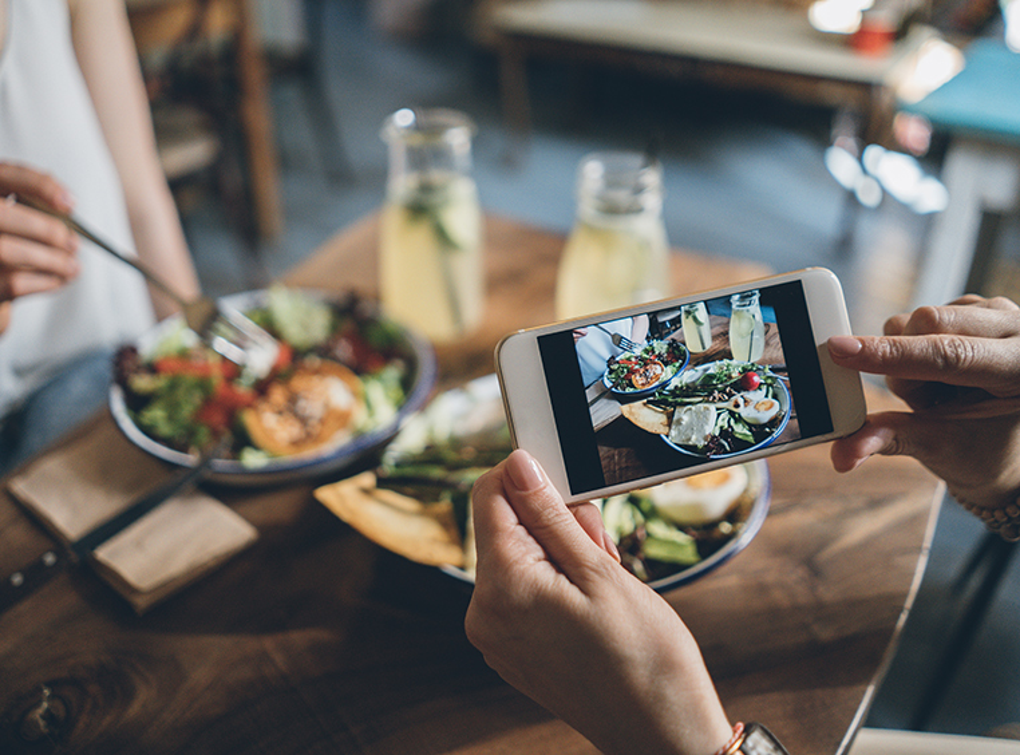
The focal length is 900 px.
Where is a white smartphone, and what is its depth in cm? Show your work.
Location: (682, 383)
Opposite edges: (507, 418), (847, 332)
Size in the image = sqrt((847 - 507)**2 + (418 - 332)**2) = 351 px
True size ~ 14.7 cm
Depth = focal length * true size / size in the image = 900 * 14.7 / 351 = 37.7 cm
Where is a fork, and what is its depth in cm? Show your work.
Location: (194, 312)
Opposite edges: (18, 197), (272, 363)
Size in the image = sqrt((272 - 18)**2 + (363 - 197)**2) = 303 px
True size ~ 19.0 cm
Depth = focal length * true size / size in the image = 900 * 19.0 / 303 = 56.4 cm
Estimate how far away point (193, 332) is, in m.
0.572
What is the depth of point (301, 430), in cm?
52.1
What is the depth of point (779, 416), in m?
0.382
